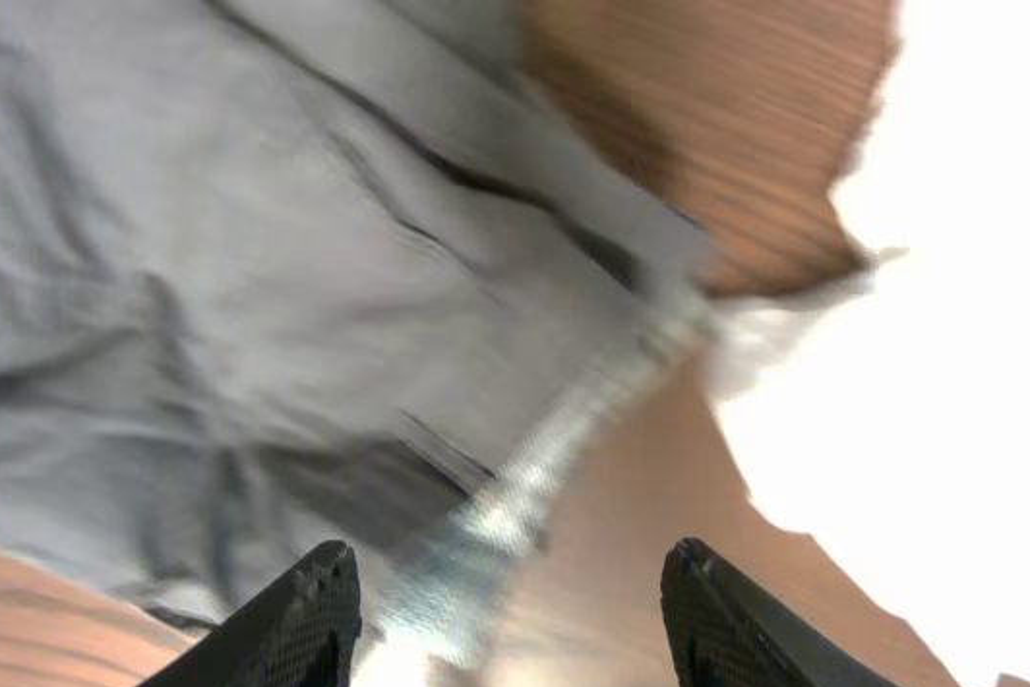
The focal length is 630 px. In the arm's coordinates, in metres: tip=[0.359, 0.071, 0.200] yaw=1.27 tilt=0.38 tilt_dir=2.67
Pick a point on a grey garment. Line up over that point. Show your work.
Grey garment: pixel (302, 254)
Spot straight below the gripper: (483, 404)
Gap right in the picture ≈ -0.070 m
Gap up in the picture ≈ 0.058 m
Picture right, in the arm's axes = (cos(yaw), sin(yaw)) = (cos(1.27), sin(1.27)) = (0.296, 0.955)
Picture up, in the arm's axes = (-sin(yaw), cos(yaw)) = (-0.955, 0.296)
Move = gap right * picture right + gap up * picture up = -0.070 * (0.296, 0.955) + 0.058 * (-0.955, 0.296) = (-0.076, -0.050) m
Goal = tip + move = (0.359, 0.071) + (-0.076, -0.050) = (0.283, 0.021) m
Distance to move = sqrt((-0.076)^2 + (-0.050)^2) = 0.091 m
Lined up already (within 0.02 m)? 0.091 >= 0.02, so no
